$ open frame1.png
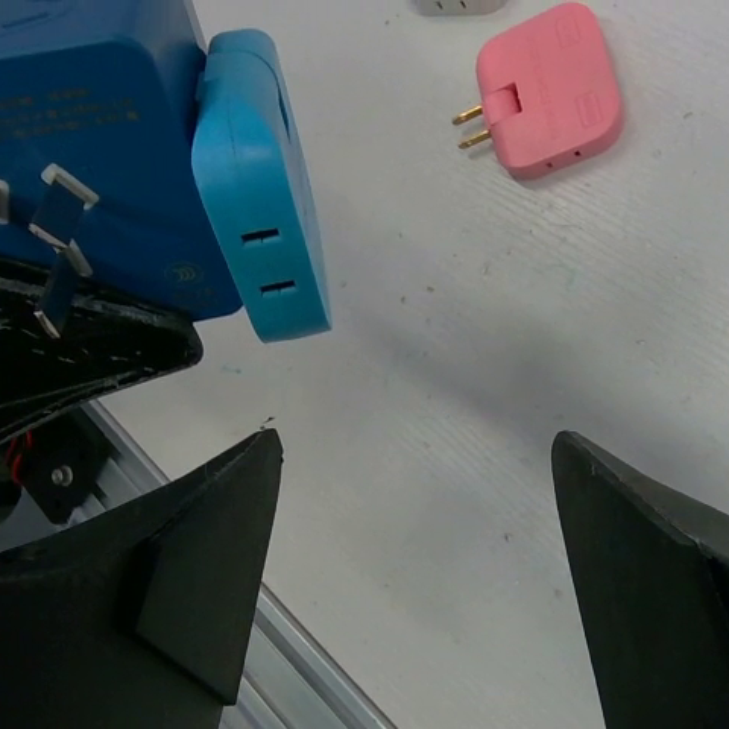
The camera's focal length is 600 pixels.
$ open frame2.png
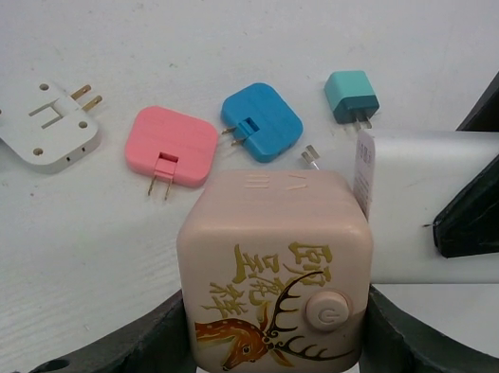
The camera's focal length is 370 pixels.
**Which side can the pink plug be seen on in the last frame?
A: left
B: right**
A

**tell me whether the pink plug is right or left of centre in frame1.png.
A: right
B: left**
A

